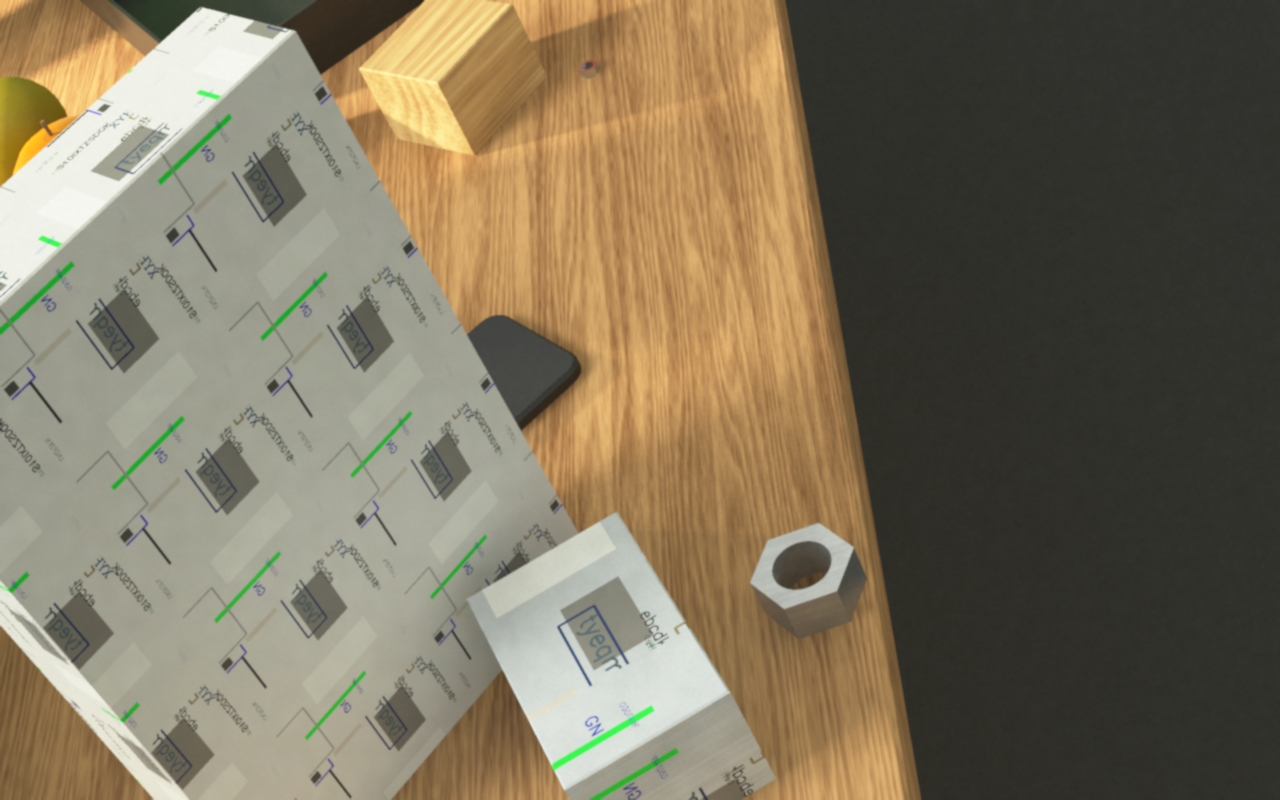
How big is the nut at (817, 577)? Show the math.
Real size ≈ 4.3 cm
Endpoints: (758, 598), (860, 563)
Size in the image = √((860 − 758)² + (598 − 563)²) = 108 px
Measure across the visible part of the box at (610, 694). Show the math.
Real size ≈ 7.0 cm
Endpoints: (537, 737), (699, 643)
Size in the image = √((699 − 537)² + (737 − 643)²) = 187 px
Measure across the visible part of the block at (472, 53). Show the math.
Real size ≈ 10.0 cm
Endpoints: (395, 134), (515, 10)
Size in the image = √((515 − 395)² + (134 − 10)²) = 173 px
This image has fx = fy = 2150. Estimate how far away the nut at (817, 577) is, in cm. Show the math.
Depth = focal length × real size / size in the image = 2150 × 4.3 / 108 = 85.6 cm
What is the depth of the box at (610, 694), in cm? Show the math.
Depth = focal length × real size / size in the image = 2150 × 7.0 / 187 = 80.5 cm
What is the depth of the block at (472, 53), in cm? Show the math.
Depth = focal length × real size / size in the image = 2150 × 10.0 / 173 = 124.3 cm
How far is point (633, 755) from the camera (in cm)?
78.6
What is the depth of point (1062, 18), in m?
2.18
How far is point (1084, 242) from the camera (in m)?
1.95
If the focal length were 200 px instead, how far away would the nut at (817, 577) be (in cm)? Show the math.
Depth = focal length × real size / size in the image = 200 × 4.3 / 108 = 8.0 cm
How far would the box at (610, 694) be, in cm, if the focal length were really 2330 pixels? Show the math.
Depth = focal length × real size / size in the image = 2330 × 7.0 / 187 = 87.2 cm
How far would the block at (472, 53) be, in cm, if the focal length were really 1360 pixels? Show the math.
Depth = focal length × real size / size in the image = 1360 × 10.0 / 173 = 78.6 cm
